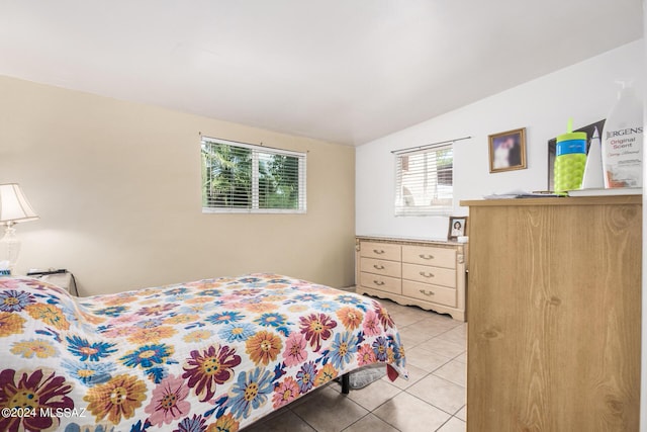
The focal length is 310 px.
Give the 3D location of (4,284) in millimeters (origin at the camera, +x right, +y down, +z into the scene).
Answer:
(-1199, 259, 1149)

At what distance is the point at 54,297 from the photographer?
1264mm

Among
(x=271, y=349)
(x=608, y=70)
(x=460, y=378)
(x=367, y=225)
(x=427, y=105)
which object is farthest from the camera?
(x=367, y=225)

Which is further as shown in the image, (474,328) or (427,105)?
(427,105)

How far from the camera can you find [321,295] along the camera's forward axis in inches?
77.9

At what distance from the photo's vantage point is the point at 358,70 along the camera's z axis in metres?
2.62

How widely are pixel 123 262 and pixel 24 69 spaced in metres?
1.65

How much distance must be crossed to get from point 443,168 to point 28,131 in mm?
4073

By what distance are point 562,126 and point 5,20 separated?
13.8 feet

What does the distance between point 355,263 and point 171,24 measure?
11.9 ft

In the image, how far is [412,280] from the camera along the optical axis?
143 inches

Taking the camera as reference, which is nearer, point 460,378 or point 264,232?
point 460,378

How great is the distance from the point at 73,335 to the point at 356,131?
142 inches

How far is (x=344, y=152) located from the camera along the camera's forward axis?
4617 mm

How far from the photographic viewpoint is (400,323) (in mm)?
3197

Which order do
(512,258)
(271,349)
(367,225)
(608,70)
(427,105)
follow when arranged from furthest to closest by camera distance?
(367,225), (427,105), (608,70), (271,349), (512,258)

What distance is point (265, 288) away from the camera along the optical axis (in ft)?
7.12

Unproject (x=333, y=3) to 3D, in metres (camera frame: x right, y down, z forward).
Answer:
(0.06, -1.28, 1.84)

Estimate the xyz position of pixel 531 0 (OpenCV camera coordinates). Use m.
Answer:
(1.30, -1.35, 1.91)

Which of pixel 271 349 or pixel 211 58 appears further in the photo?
pixel 211 58

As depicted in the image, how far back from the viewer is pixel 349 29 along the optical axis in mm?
2078

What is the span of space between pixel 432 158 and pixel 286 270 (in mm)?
2365

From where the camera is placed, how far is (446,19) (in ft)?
6.73
